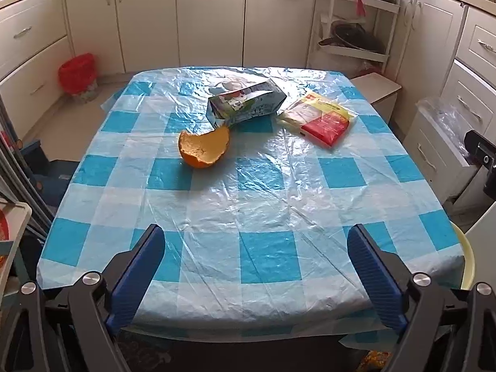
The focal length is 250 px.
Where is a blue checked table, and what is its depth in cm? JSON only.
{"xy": [256, 204], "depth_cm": 27.1}
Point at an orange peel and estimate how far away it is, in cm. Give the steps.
Position in the image: (202, 149)
Endpoints: (179, 151), (228, 145)
Size in pixels = √((228 − 179)² + (151 − 145)²) = 49 px
Real size ≈ 6.2 cm
Depth = focal length × real size ÷ size in pixels = 250 × 6.2 ÷ 49 = 31.6 cm
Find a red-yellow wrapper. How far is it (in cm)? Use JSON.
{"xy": [317, 120], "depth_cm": 37.8}
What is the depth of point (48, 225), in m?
0.556
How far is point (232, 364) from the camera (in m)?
0.432
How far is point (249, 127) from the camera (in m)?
0.379
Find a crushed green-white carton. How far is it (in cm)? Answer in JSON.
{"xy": [244, 104], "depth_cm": 33.7}
